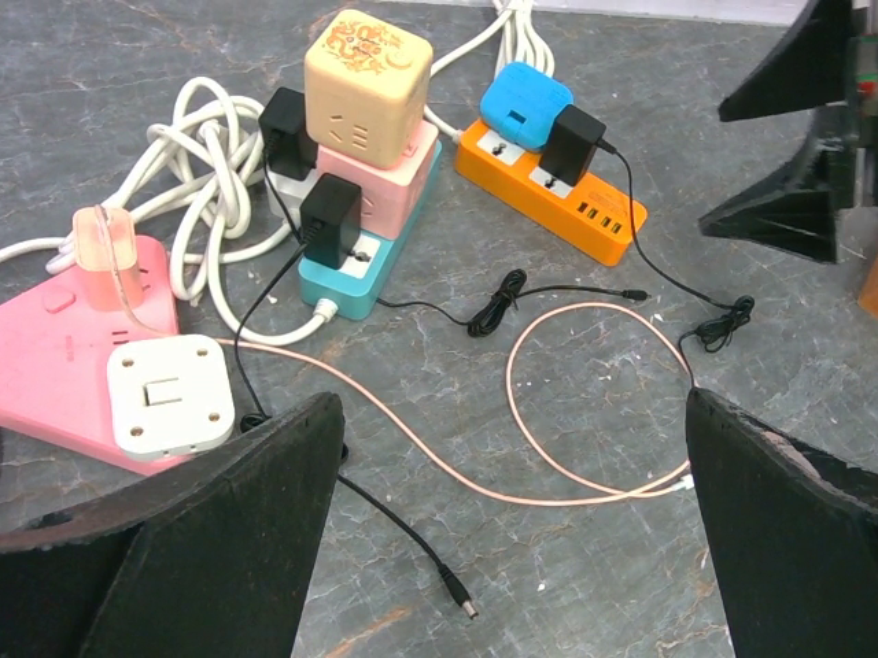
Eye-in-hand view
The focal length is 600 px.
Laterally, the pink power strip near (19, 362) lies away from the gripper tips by 10 in left.
